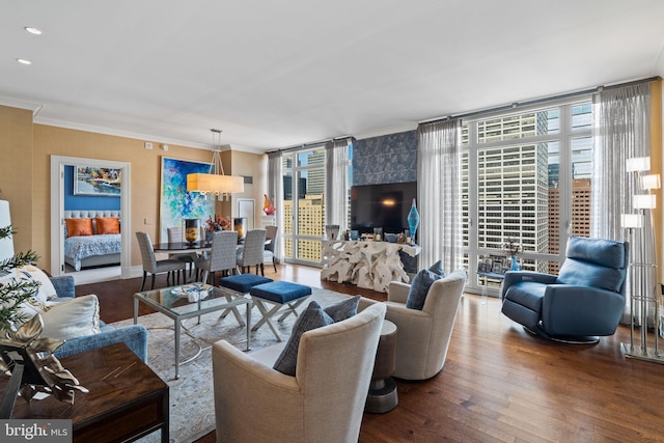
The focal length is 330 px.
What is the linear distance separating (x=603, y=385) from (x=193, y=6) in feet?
14.0

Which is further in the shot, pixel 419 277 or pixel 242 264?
pixel 242 264

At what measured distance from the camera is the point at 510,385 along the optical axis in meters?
2.52

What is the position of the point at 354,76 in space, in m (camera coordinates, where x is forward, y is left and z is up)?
(3.74, -0.26, 1.66)

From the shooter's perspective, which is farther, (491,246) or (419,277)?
(491,246)

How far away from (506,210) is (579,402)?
10.3 ft

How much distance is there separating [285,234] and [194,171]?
8.57ft

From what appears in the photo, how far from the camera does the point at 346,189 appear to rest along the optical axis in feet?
22.2

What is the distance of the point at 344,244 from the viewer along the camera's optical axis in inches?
236

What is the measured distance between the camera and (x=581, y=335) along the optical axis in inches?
130

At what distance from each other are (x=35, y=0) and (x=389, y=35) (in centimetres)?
272

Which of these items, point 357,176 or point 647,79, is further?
point 357,176

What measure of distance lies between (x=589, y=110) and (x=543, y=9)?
2.52 metres

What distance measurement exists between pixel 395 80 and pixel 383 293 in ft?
10.5

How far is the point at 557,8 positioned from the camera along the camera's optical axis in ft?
8.07

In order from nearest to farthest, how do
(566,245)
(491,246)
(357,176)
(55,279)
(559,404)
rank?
(559,404)
(55,279)
(566,245)
(491,246)
(357,176)

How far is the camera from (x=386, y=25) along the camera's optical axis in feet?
8.90

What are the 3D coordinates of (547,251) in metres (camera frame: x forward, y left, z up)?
(4.61, -3.04, -0.42)

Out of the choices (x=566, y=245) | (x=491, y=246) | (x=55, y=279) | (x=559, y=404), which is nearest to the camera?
(x=559, y=404)

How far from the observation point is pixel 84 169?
8.23m

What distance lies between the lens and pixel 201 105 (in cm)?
481

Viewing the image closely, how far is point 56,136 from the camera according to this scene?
18.2ft

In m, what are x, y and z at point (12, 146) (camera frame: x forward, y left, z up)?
(4.46, 4.36, 1.02)
